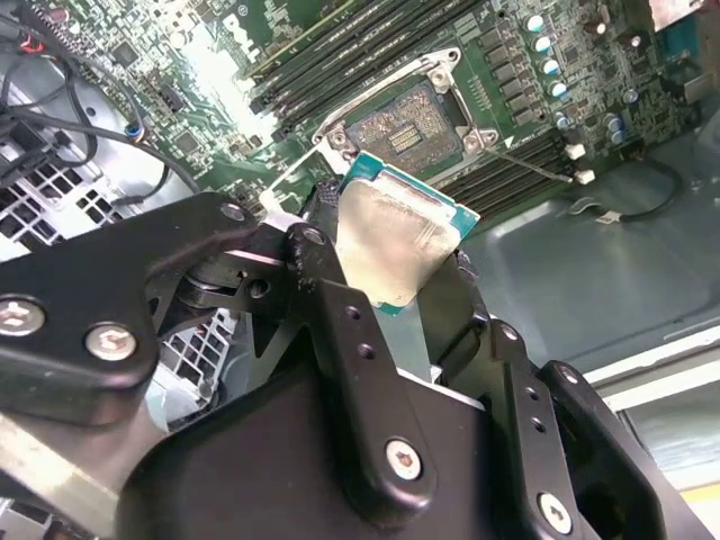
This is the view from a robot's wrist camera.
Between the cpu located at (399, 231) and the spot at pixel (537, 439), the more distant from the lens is the cpu located at (399, 231).
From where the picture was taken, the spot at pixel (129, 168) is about 12.4 inches away.
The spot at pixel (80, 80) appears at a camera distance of 10.9 inches.
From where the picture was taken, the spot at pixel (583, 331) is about 8.8 inches away.
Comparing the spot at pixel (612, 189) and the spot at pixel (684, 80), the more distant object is the spot at pixel (612, 189).
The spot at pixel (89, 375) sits 2.2 inches from the camera.
